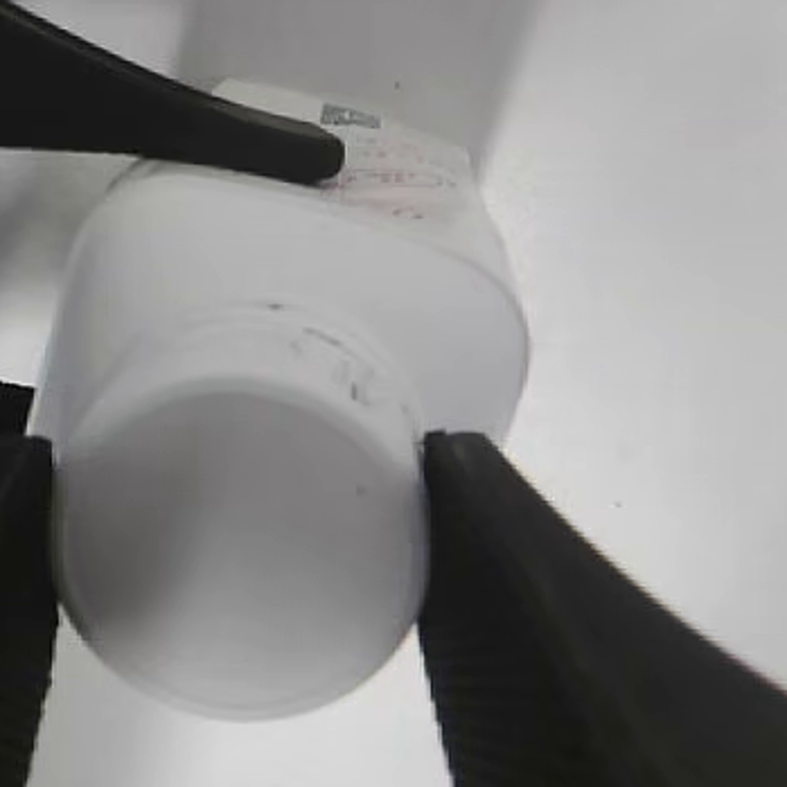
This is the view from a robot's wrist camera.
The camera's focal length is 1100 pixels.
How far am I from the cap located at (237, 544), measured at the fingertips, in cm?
1.8 cm.

